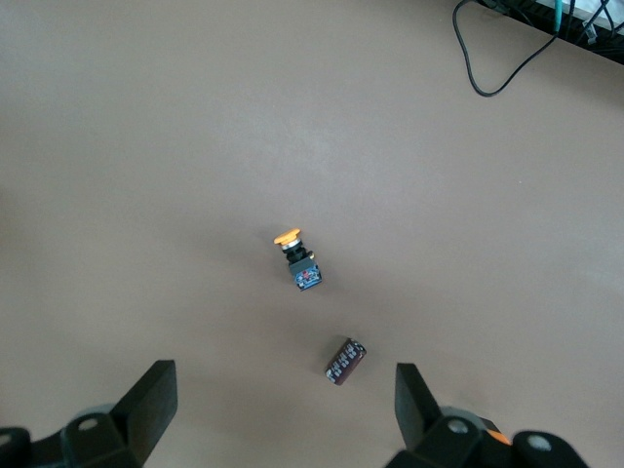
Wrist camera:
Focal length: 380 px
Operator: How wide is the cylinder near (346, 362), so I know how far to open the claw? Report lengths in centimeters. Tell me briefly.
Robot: Around 3.2 cm across.
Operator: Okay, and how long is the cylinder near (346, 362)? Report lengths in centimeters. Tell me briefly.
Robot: Somewhere around 6.8 cm.
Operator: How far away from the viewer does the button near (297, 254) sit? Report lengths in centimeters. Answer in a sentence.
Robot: The camera is 50.9 cm from the button near (297, 254).
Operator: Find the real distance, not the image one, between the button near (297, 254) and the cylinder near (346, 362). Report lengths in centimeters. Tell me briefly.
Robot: roughly 16.5 cm
